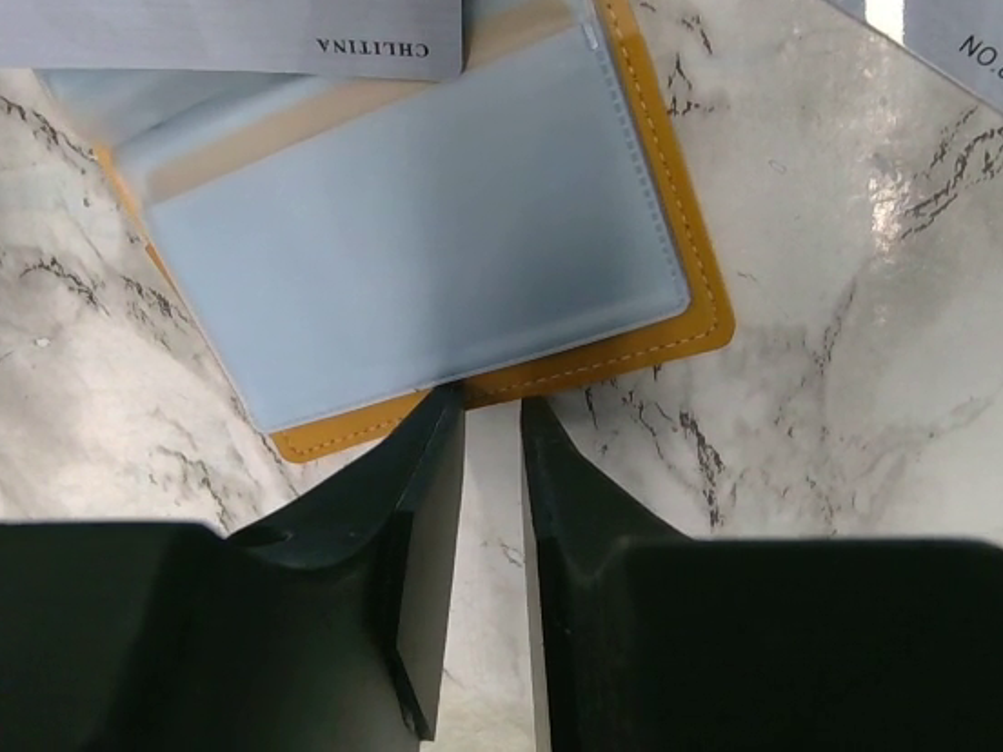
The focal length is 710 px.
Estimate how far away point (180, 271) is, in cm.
14.0
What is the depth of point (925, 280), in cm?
12.5
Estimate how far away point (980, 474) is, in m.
0.14
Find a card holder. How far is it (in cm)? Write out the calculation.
Location: (369, 244)
Opposite edges: (220, 358), (661, 103)
Span in pixels = √((661 - 220)² + (358 - 103)²) = 509 px
Real span ≈ 10.0 cm
Distance from the camera = focal length × real span / span in pixels = 710 × 10.0 / 509 = 13.9 cm
